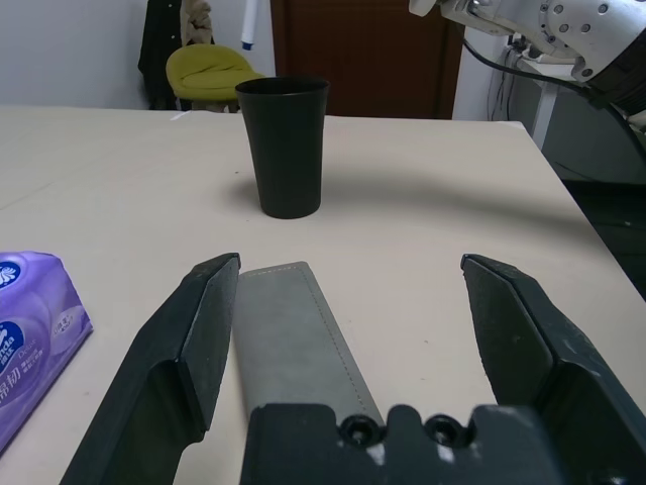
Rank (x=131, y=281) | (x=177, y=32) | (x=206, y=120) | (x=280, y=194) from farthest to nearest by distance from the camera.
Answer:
1. (x=177, y=32)
2. (x=206, y=120)
3. (x=280, y=194)
4. (x=131, y=281)

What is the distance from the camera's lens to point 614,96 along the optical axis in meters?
0.289

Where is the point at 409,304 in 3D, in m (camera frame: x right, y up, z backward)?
(0.058, -0.042, -0.272)

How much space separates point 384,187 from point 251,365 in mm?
284

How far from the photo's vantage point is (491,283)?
103 millimetres

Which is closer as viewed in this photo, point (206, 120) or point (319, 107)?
point (319, 107)

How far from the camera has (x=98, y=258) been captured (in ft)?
1.089

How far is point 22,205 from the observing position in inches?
16.62

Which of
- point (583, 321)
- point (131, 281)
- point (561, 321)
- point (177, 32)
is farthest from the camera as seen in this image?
point (177, 32)

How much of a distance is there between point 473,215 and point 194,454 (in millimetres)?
305

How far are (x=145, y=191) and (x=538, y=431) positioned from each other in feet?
1.506

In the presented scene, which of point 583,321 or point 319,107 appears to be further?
point 319,107

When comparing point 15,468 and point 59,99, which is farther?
point 59,99

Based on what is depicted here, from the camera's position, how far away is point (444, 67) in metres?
1.806

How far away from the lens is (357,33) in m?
1.823

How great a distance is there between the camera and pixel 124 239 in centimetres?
35.6

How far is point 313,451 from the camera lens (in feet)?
0.179

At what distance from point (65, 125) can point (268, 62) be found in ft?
5.095

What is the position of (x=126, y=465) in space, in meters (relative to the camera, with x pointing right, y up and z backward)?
(-0.033, -0.037, -0.065)

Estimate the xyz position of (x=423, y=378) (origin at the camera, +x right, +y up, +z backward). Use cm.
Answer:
(5.5, -7.5, -22.0)

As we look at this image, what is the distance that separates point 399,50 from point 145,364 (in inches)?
78.33

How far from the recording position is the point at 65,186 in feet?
1.521

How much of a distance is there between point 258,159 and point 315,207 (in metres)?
0.073
